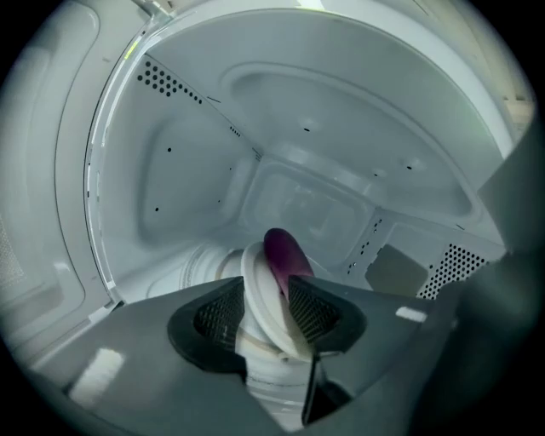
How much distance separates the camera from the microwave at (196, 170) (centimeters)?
about 13.6 centimeters
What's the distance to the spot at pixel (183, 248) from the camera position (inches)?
about 5.9 inches
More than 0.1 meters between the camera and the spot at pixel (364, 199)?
yes
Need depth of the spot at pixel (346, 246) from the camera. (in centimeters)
about 26.1 centimeters
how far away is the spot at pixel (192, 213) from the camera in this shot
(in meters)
about 0.161 meters
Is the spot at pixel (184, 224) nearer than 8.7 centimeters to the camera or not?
no
